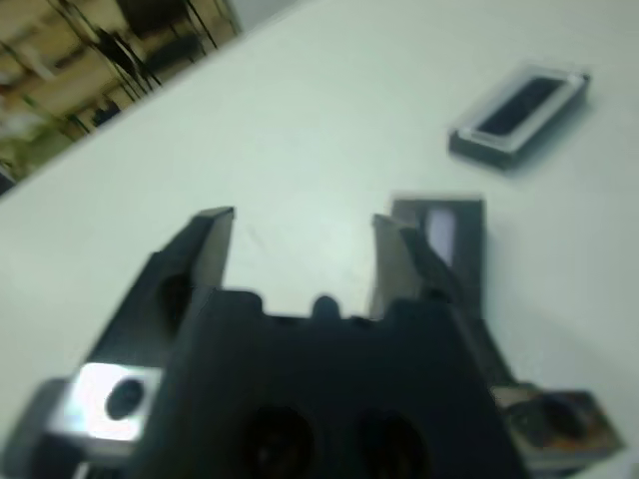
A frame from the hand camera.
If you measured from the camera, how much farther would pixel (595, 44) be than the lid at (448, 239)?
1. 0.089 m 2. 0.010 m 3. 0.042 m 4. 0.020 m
1
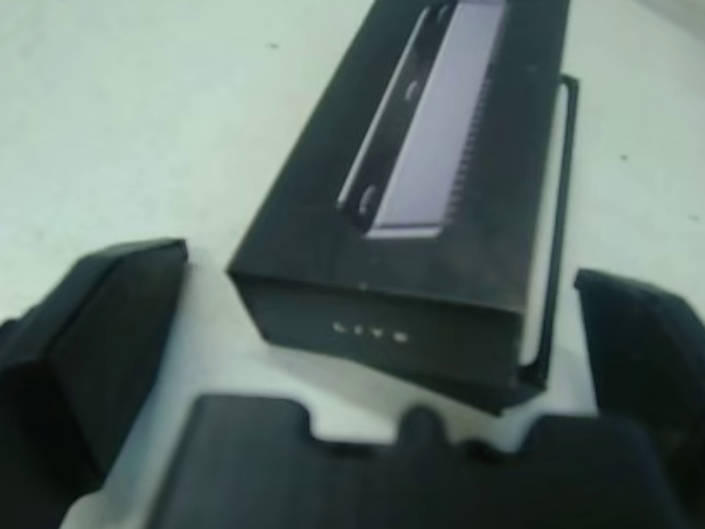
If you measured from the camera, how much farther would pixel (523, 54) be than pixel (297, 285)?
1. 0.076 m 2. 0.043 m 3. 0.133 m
2
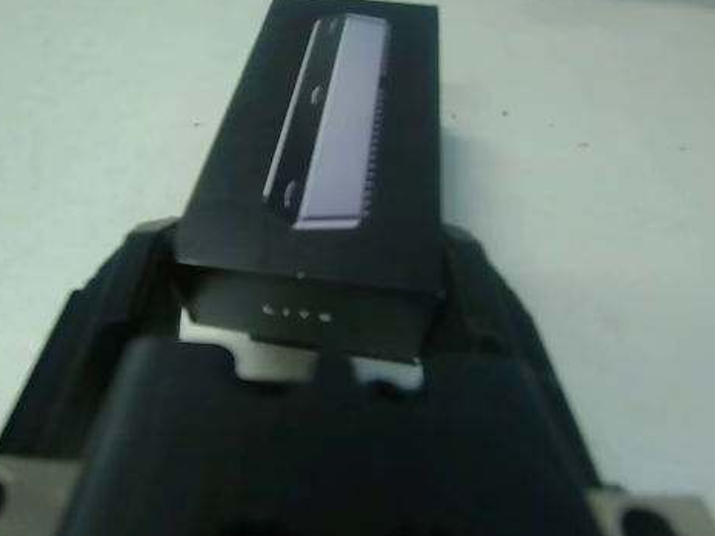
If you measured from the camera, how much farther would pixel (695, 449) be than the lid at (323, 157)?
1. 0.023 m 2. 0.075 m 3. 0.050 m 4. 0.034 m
1
